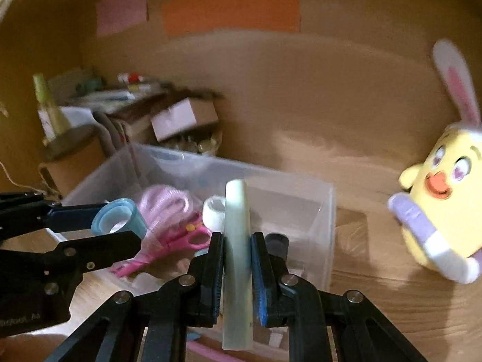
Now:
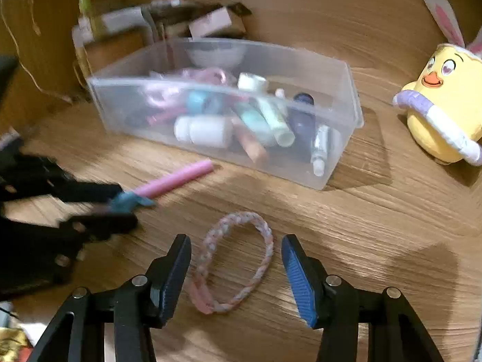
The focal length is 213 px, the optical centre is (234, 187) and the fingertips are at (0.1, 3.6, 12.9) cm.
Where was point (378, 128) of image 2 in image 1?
[366, 245]
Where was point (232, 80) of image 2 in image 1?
[197, 204]
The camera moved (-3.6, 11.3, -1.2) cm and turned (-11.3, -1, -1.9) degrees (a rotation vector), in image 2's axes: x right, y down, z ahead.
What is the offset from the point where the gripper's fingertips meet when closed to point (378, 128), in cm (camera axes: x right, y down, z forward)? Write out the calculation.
Same point in image 1: (366, 245)
Lens distortion: too large to triangulate
Estimated depth ≈ 24.1 cm
Right of the camera ≈ 20.4 cm
Down from the camera ≈ -8.3 cm
From the fingertips = (right, down, depth) - fingertips = (20.4, -8.3, 24.1) - (0.1, 3.6, 12.9) = (20.3, -11.9, 11.2) cm
Is that point where the fingertips would close? no
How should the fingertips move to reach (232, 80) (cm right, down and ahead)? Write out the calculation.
Same point in image 1: (197, 204)
Lens distortion: too large to triangulate
Estimated depth ≈ 26.0 cm
Right of the camera ≈ -0.3 cm
Down from the camera ≈ -14.4 cm
From the fingertips = (right, down, depth) - fingertips = (-0.3, -14.4, 26.0) - (0.1, 3.6, 12.9) = (-0.4, -18.0, 13.1) cm
Is that point where the fingertips would close? no
